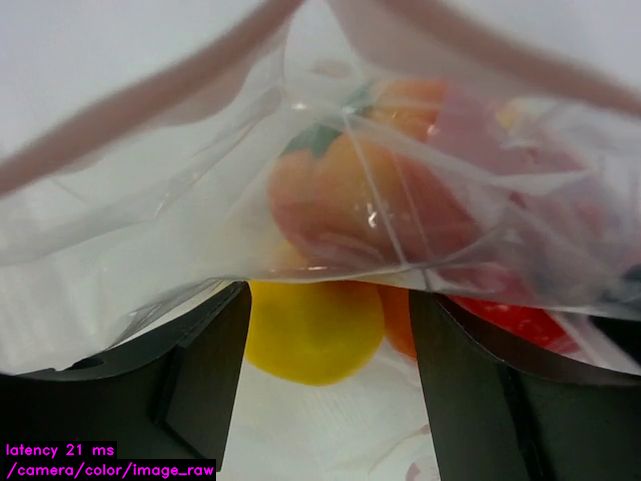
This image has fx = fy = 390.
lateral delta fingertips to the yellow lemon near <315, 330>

Left: 0.2 inches.

